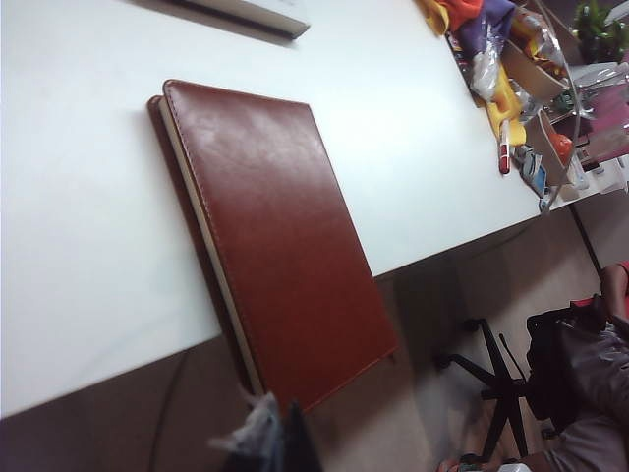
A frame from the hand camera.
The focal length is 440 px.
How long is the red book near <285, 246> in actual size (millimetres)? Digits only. 213
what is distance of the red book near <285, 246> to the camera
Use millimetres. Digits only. 298
